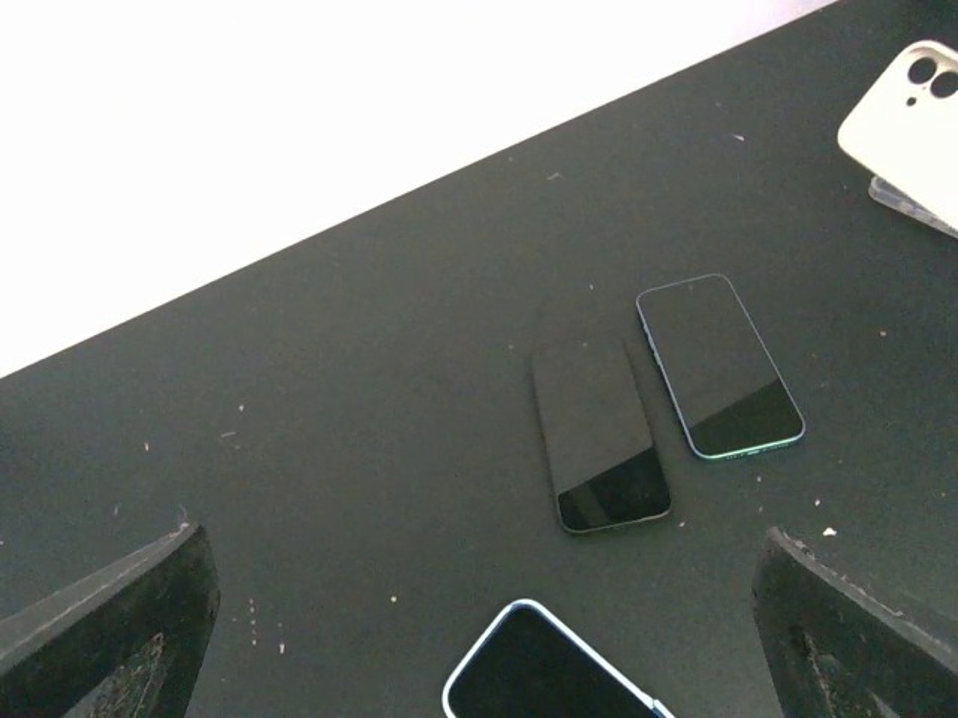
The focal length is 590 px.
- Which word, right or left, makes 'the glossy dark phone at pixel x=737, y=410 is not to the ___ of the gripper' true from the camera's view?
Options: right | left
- left
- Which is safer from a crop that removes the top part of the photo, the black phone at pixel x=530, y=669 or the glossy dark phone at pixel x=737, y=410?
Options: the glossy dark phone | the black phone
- the black phone
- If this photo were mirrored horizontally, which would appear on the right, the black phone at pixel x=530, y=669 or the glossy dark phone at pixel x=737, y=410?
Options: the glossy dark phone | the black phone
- the black phone
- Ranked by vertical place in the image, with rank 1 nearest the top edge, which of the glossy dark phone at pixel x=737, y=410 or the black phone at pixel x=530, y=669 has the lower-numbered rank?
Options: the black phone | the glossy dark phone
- the glossy dark phone
